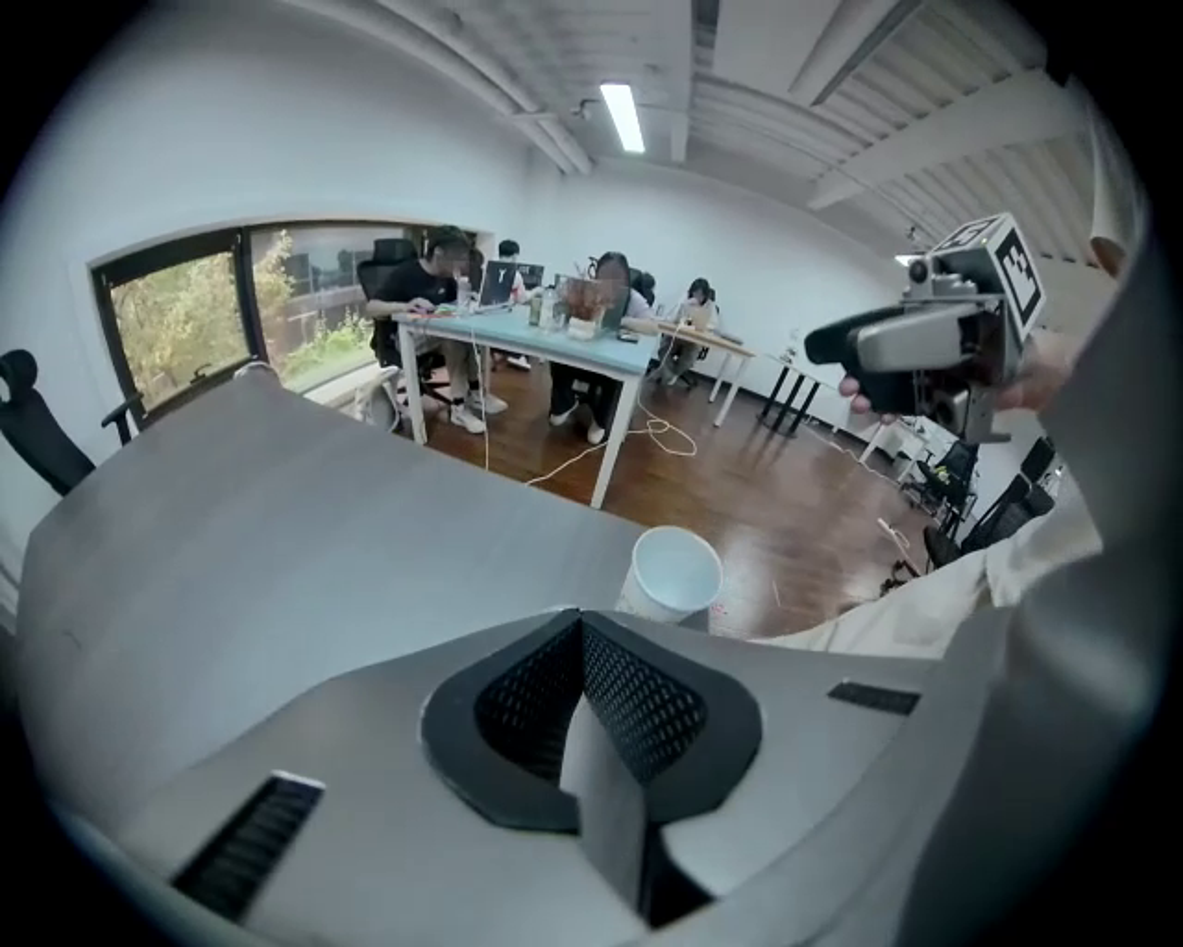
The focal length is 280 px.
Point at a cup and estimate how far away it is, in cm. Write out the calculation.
Location: (671, 570)
Edge pixels: (631, 564), (721, 589)
Size in pixels = √((721 - 631)² + (589 - 564)²) = 93 px
Real size ≈ 7.5 cm
Distance = focal length × real size / size in pixels = 280 × 7.5 / 93 = 22.6 cm
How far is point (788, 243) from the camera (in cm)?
260.3
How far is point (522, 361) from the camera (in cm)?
271.1
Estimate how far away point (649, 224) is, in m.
2.933
